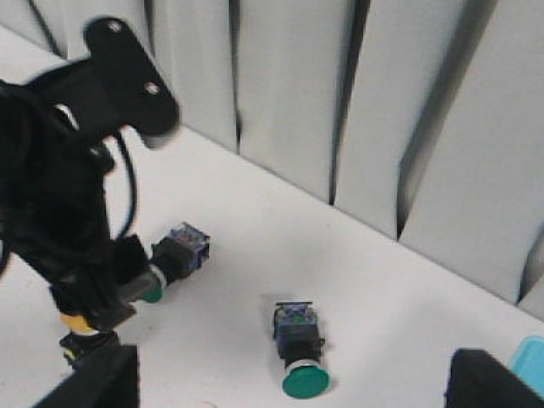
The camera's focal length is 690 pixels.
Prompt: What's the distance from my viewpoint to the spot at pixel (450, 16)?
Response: About 49.4 centimetres.

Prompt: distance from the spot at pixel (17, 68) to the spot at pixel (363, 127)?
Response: About 44.6 centimetres.

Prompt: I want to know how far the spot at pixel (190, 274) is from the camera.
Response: About 64.0 centimetres.

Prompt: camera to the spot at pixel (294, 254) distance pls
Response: About 66.9 centimetres.

